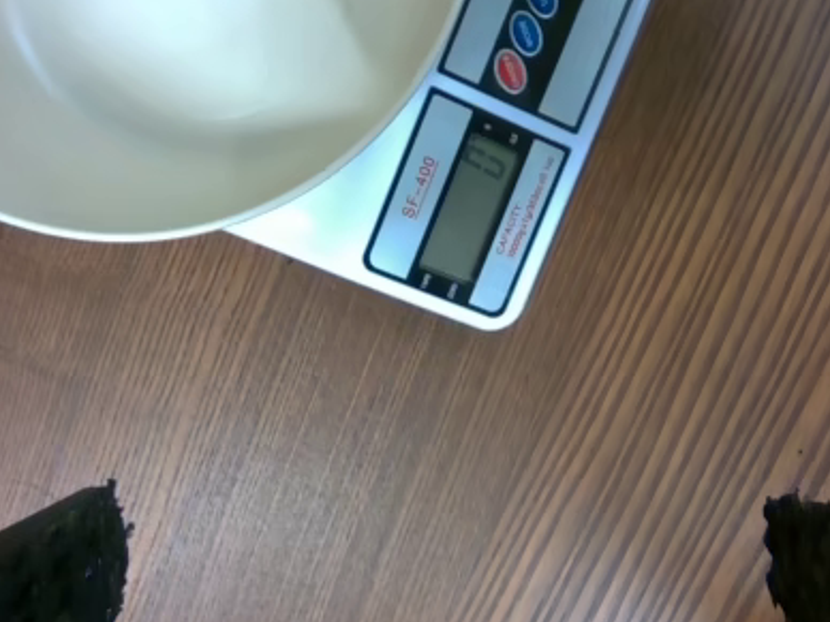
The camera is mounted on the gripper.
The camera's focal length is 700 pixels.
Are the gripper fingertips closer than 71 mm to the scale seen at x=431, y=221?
no
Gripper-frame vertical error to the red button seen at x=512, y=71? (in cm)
3.2 cm up
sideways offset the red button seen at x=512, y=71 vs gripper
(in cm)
1.7 cm to the right
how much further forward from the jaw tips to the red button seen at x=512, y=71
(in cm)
18.5 cm
